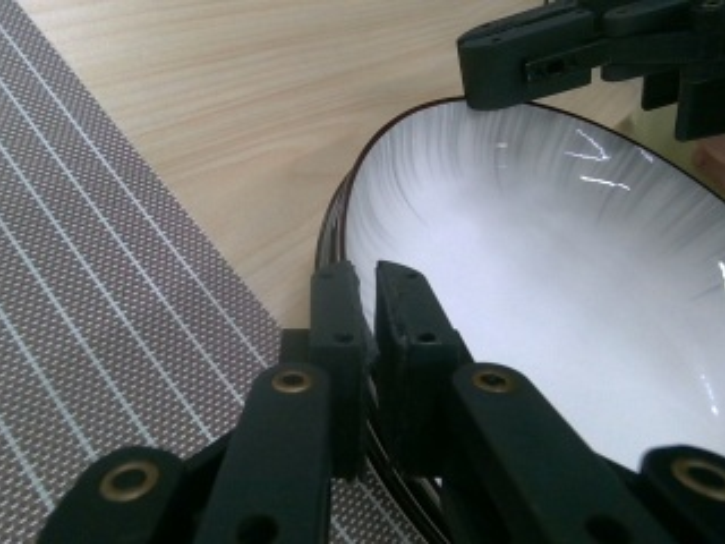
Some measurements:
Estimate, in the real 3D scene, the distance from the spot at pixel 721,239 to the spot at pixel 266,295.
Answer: About 17.5 cm.
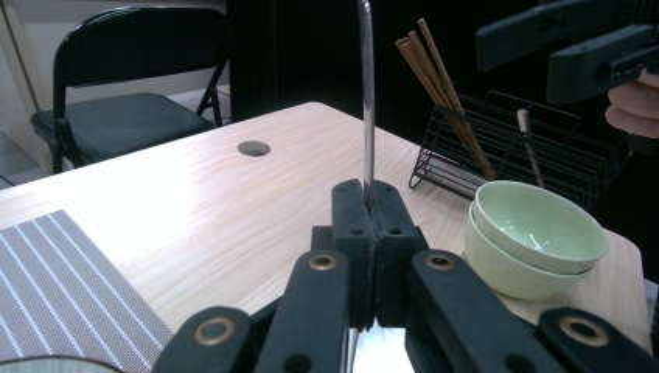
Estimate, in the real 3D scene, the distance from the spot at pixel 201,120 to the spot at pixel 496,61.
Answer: About 101.5 cm.
